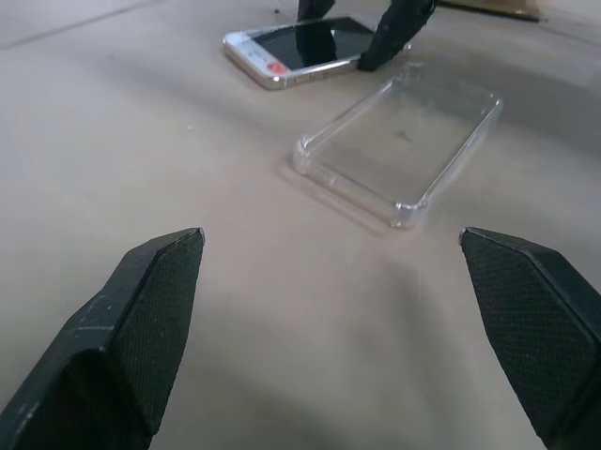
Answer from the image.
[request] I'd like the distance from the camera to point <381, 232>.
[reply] 5.5in.
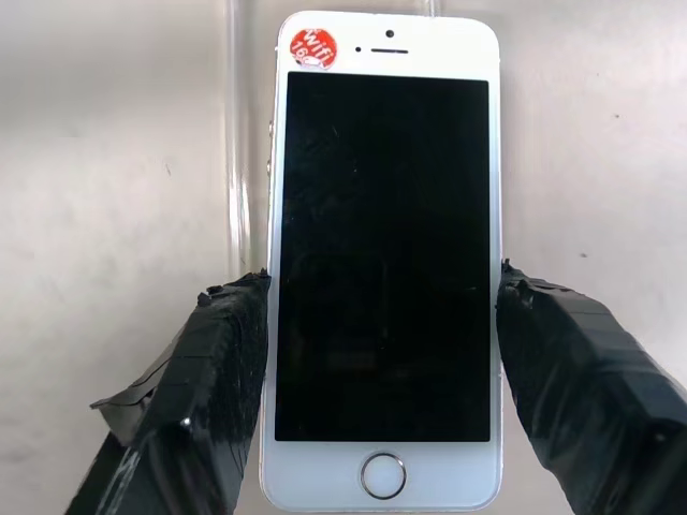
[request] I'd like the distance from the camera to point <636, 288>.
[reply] 4.5in.
